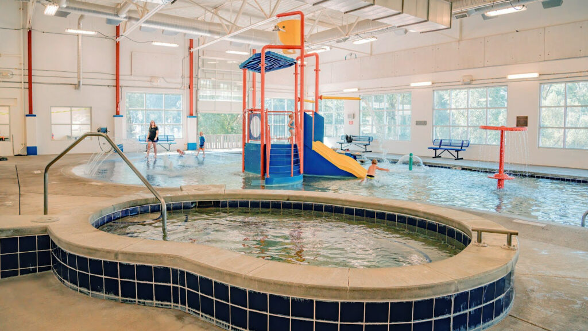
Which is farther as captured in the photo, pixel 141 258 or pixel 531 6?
pixel 531 6

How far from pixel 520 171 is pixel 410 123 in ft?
22.6

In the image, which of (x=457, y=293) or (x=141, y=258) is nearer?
(x=457, y=293)

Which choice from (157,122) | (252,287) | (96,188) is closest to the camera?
(252,287)

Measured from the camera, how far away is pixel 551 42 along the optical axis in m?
13.8

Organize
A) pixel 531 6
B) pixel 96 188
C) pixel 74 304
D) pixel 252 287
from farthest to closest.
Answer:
1. pixel 531 6
2. pixel 96 188
3. pixel 74 304
4. pixel 252 287

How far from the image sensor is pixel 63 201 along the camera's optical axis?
20.1 feet

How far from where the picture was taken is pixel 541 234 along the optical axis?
187 inches

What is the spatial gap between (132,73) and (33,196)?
14.0m

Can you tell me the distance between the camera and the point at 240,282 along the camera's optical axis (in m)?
2.60

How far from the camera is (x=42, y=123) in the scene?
57.7 ft

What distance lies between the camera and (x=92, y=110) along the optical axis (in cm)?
1872

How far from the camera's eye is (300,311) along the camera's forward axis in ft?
8.13

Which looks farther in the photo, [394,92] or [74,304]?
[394,92]

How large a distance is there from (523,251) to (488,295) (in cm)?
172

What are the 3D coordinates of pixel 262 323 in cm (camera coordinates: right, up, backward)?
(-20, -98, -255)

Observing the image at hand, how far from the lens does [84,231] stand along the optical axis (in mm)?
3668

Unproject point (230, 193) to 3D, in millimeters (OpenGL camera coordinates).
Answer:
(-967, -424, -6297)

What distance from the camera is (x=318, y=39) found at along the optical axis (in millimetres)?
17141

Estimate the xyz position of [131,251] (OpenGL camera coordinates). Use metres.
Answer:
(-1.21, -0.64, -3.08)

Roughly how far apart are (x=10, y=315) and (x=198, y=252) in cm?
130

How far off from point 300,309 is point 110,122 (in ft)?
62.3

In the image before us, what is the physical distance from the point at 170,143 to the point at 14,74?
6.87 meters
